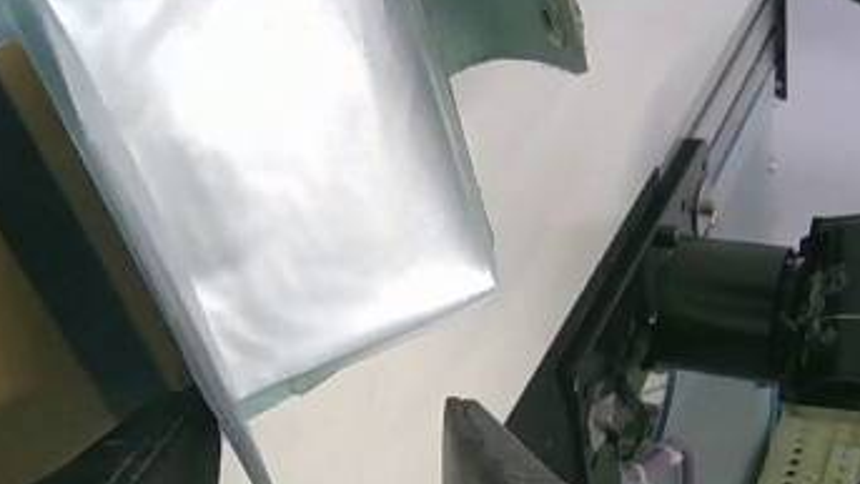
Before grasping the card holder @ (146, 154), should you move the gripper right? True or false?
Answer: False
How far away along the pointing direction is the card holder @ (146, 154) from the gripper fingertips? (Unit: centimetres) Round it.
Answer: 4 centimetres from the fingertips.
